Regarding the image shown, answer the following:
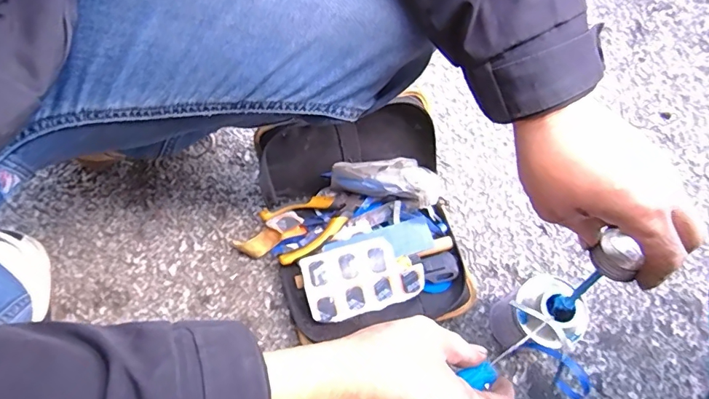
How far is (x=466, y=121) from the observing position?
0.601 metres

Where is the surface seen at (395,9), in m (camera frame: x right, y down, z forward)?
(0.025, -0.118, 0.282)

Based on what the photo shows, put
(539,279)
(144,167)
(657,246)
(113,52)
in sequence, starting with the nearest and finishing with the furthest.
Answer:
(657,246) < (113,52) < (539,279) < (144,167)

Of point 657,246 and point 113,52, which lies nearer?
point 657,246

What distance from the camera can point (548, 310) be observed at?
40.4 cm

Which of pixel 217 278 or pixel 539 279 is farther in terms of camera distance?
pixel 217 278

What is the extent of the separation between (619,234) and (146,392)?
1.055 ft

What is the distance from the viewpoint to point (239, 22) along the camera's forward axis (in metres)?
0.287

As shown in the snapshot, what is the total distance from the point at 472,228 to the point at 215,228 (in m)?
0.308

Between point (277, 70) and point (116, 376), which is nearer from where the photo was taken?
point (116, 376)

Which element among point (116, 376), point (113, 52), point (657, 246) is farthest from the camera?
point (113, 52)

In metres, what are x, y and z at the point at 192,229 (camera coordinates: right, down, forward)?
(-0.194, 0.036, 0.546)

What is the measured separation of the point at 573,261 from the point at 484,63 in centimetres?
35.1

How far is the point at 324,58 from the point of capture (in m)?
0.296

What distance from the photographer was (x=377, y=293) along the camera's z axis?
1.594ft

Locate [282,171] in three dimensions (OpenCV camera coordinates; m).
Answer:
(-0.082, -0.032, 0.520)

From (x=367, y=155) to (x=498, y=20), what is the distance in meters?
0.279

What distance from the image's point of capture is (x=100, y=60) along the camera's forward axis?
0.318 meters

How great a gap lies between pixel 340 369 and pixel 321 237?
0.829 feet

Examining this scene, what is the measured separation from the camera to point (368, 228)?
0.515m

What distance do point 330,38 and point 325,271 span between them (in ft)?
0.830

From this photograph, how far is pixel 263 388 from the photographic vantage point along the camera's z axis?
23.1cm

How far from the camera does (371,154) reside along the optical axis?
0.529 m
